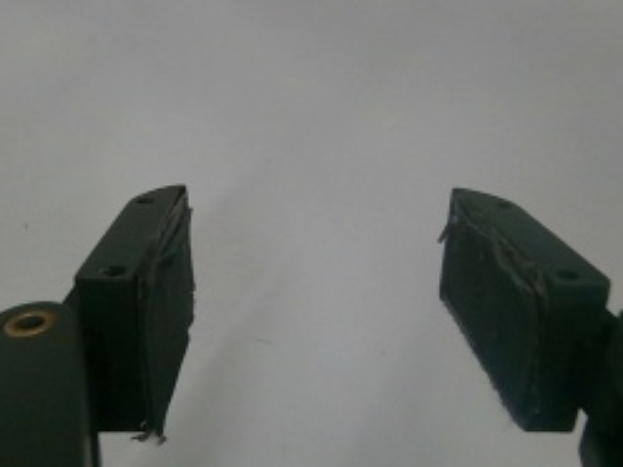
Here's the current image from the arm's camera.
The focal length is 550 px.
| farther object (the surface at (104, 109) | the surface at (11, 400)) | The surface at (104, 109). |
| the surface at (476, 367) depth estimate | 18.3 cm. |
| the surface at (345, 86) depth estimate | 22.0 cm. |
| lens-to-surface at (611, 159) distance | 24.1 cm. |
